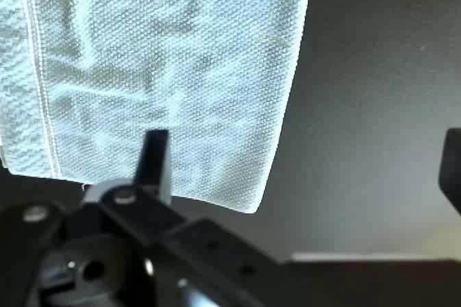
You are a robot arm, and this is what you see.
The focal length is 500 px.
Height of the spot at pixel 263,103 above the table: 0.0 cm.
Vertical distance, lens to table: 45.6 cm.
